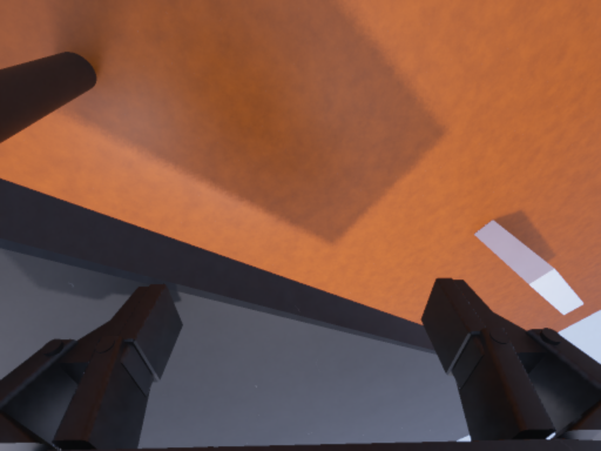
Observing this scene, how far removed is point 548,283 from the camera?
50.88 inches

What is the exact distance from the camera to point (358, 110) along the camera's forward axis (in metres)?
0.931

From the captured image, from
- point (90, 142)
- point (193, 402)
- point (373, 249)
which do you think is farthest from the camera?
point (373, 249)

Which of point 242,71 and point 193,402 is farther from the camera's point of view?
point 242,71

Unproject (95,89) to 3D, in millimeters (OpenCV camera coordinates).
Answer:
(-571, -378, 732)

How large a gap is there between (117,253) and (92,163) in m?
0.984

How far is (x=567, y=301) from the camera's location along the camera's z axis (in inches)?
59.12

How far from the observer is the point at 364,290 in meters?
1.668

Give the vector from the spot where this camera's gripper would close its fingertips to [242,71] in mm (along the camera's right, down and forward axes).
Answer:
(-173, -489, 676)

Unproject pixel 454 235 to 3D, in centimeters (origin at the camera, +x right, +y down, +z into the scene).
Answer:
(88.9, 5.7, 151.1)

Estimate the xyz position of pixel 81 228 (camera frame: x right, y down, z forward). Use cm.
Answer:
(-8.3, 0.1, 10.0)

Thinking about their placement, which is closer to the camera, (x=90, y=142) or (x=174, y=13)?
(x=174, y=13)

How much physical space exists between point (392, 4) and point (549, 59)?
2.248ft

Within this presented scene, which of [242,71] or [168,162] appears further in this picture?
[168,162]

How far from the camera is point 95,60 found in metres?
0.693

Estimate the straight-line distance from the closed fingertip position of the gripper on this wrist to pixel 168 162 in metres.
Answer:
0.950

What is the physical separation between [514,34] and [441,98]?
27.6cm

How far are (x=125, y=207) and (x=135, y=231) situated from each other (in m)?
1.032

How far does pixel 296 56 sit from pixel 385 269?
47.95 inches

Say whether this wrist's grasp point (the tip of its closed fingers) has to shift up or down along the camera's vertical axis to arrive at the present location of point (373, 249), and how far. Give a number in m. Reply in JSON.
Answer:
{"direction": "down", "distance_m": 0.101}

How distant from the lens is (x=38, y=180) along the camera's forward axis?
2.776 feet

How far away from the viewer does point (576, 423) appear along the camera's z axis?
0.192 ft

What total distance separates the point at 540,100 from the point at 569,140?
0.360 m

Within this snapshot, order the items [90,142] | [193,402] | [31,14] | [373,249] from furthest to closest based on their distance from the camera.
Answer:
[373,249], [90,142], [31,14], [193,402]

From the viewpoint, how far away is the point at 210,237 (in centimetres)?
114.1

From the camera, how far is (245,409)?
0.211m

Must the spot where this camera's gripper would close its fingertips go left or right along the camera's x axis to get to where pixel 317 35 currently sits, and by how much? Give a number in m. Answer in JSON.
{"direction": "right", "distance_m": 0.049}
